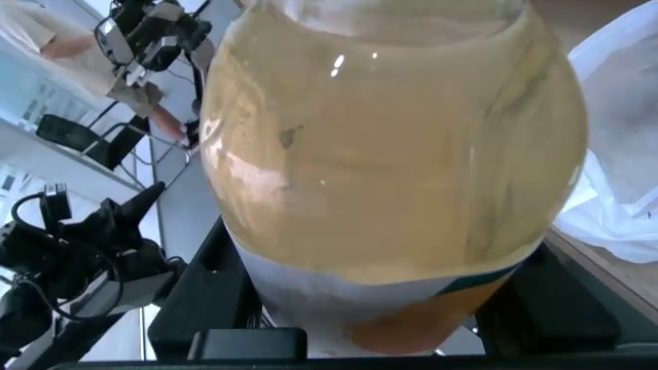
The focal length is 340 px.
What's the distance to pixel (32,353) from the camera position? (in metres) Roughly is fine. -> 0.39 meters
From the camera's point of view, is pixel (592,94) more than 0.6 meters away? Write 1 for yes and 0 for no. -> 0
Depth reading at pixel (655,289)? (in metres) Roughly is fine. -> 0.33 meters
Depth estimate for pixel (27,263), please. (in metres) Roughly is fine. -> 0.36 meters
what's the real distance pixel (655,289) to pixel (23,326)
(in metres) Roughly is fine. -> 0.68 meters
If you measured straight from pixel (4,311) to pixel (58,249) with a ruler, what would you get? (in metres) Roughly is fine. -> 0.08 meters
